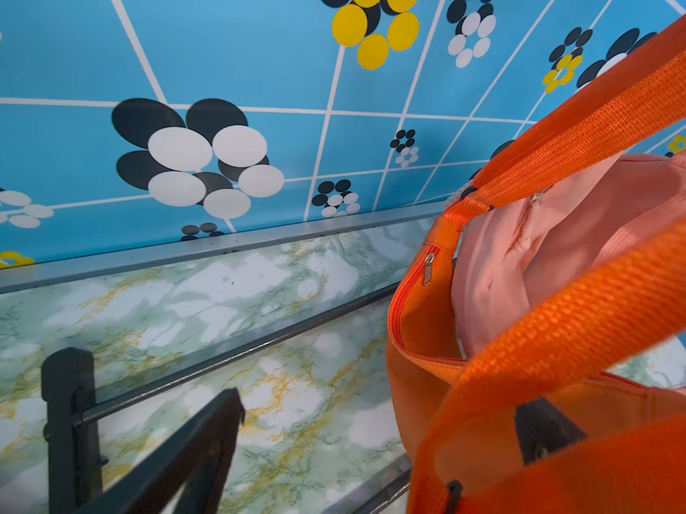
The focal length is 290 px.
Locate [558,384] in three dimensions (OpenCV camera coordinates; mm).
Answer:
(57, 32, 72)

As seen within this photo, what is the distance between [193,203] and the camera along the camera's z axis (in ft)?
1.236

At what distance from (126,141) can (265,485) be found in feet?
1.112

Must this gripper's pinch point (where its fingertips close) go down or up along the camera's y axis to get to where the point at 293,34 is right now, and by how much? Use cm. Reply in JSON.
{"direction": "up", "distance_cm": 22.6}

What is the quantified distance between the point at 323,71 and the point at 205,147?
14.5 cm

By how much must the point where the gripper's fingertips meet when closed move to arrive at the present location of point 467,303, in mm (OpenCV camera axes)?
(102, -6, 154)

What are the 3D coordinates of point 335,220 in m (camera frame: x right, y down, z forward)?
(-0.009, -0.058, 0.472)

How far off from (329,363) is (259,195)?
22.4 centimetres

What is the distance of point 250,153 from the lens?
338mm

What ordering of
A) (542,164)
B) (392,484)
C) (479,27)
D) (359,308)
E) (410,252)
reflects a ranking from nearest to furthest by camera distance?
(542,164), (479,27), (392,484), (359,308), (410,252)

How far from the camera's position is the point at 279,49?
0.253 m

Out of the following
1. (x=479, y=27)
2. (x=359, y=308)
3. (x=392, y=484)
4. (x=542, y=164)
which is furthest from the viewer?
(x=359, y=308)

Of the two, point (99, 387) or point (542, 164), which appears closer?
point (542, 164)

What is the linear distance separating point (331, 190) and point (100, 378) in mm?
325

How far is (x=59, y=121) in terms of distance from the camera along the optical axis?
25.9cm

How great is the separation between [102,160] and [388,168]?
32.9cm

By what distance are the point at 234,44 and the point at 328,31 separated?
81 mm

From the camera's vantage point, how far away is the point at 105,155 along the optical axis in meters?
0.294

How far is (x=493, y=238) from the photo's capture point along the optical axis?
0.240m

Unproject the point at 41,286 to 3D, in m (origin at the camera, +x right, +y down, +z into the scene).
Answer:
(-0.327, 0.029, 0.354)

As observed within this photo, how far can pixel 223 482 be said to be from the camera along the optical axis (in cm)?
10.2

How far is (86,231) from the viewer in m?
0.368

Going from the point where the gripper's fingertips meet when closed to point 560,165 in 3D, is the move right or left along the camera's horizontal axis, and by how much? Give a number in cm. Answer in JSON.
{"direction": "right", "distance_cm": 10.6}

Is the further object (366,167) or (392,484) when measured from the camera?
(366,167)

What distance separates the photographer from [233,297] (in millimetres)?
379

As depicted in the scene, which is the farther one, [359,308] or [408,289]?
[359,308]

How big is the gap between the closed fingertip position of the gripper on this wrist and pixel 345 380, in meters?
0.278
